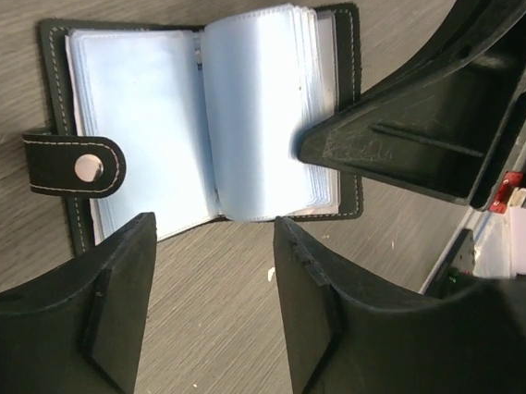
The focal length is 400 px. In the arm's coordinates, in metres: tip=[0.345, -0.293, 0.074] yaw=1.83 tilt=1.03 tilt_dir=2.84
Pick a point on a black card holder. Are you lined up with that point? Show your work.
Black card holder: pixel (55, 148)
Going straight down, the gripper lands at: (142, 207)
Error right in the picture ~ -0.045 m
Error up in the picture ~ 0.028 m
Picture right, in the arm's axes = (cos(yaw), sin(yaw)) = (cos(1.83), sin(1.83)) = (-0.256, 0.967)
Picture up, in the arm's axes = (-sin(yaw), cos(yaw)) = (-0.967, -0.256)
Move = error right * picture right + error up * picture up = -0.045 * (-0.256, 0.967) + 0.028 * (-0.967, -0.256) = (-0.016, -0.051) m
New position = tip + move = (0.345, -0.293) + (-0.016, -0.051) = (0.329, -0.344) m
Length of the move = sqrt((-0.016)**2 + (-0.051)**2) = 0.053 m
Lined up (within 0.02 m)? 0.053 >= 0.02, so no
